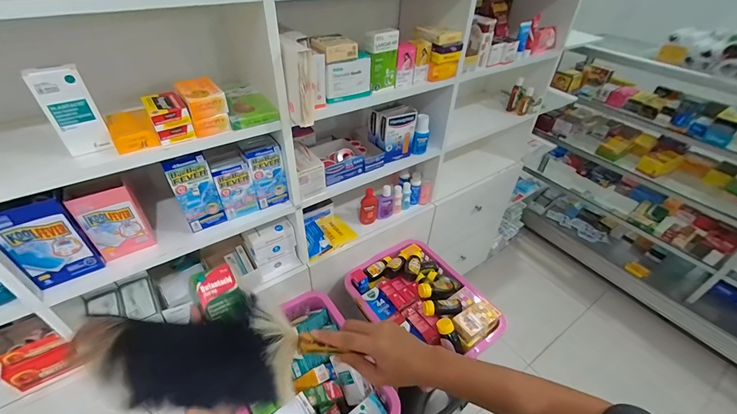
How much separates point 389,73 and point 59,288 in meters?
0.776

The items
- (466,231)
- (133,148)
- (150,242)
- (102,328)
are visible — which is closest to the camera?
(102,328)

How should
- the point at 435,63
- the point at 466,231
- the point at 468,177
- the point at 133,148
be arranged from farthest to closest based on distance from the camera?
the point at 466,231, the point at 468,177, the point at 435,63, the point at 133,148

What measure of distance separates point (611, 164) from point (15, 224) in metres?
2.069

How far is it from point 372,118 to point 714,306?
180.3 cm

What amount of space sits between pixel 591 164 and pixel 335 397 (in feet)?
5.663

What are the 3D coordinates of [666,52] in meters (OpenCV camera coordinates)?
(1.239, -0.644, 1.359)

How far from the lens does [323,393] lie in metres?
0.794

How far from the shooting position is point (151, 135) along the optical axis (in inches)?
21.19

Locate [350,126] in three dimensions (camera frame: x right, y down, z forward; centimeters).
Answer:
(-5.7, -25.9, 104.9)

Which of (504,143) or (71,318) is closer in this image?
(71,318)

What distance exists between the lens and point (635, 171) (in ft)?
5.220

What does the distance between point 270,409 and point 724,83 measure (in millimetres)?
1887

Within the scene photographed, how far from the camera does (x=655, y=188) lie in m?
1.535

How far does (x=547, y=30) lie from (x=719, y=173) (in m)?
1.149

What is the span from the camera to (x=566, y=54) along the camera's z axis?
1.656 meters

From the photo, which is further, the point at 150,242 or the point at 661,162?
the point at 661,162

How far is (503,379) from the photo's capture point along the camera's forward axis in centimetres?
38.9

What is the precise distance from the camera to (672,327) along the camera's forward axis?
1511mm

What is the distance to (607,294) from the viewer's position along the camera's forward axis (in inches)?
66.19

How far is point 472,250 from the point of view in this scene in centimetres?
173.9

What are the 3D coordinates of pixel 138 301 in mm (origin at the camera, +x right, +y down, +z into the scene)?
(-510, 208, 722)
